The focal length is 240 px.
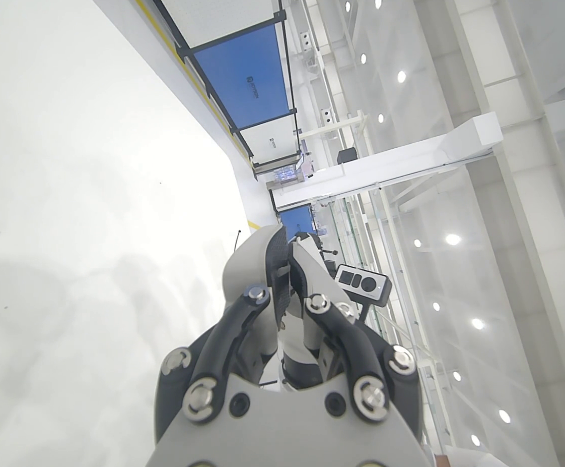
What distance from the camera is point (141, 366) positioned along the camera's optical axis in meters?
0.221

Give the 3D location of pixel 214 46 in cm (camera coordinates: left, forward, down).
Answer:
(43.6, 150.2, -119.5)

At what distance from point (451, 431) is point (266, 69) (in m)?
5.921

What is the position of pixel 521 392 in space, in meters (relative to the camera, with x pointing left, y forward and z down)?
(-2.697, 2.383, 1.777)

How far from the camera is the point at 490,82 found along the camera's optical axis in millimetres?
1942

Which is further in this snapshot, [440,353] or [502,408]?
[440,353]

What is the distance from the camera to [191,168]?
1.489 feet

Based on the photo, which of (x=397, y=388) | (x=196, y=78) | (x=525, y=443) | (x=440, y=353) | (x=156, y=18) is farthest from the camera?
(x=440, y=353)

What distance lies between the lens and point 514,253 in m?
2.247

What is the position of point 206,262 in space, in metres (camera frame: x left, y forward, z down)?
(0.136, 0.429, 0.052)

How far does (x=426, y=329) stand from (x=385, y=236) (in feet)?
5.752

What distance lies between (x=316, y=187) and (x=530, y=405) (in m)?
3.419

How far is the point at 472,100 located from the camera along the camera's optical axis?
2.231 metres

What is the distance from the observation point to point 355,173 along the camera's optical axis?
265.0cm

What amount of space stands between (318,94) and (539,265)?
3.795 m

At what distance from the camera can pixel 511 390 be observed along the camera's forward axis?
2.536 metres

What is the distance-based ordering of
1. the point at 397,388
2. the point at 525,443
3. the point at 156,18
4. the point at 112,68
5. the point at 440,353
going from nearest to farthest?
the point at 397,388, the point at 112,68, the point at 156,18, the point at 525,443, the point at 440,353

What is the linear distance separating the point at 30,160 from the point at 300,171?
9.913ft

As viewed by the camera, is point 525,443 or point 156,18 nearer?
point 156,18

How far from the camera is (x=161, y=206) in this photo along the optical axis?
332mm

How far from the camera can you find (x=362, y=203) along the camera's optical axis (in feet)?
15.293

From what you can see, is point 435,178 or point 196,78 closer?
point 196,78

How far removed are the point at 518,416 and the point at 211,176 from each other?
13.805ft
